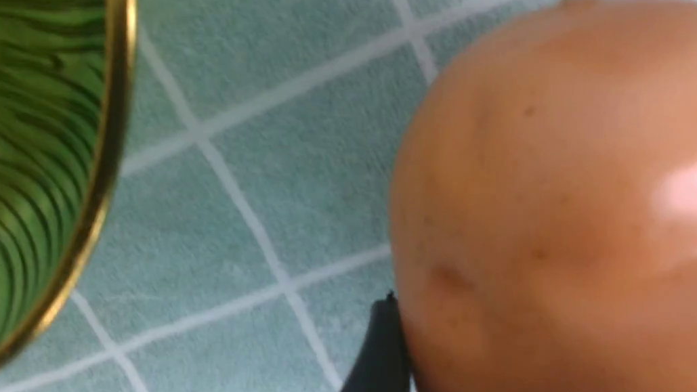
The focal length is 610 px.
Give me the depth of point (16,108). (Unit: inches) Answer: It's roughly 4.9 inches from the lens.
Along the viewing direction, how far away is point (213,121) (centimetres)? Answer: 13.0 centimetres or so.
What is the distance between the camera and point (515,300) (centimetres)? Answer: Looks like 7.7 centimetres.
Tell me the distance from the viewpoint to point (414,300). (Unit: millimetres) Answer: Depth: 90 millimetres.
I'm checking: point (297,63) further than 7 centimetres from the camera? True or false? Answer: true
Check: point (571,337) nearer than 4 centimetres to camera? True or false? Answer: false
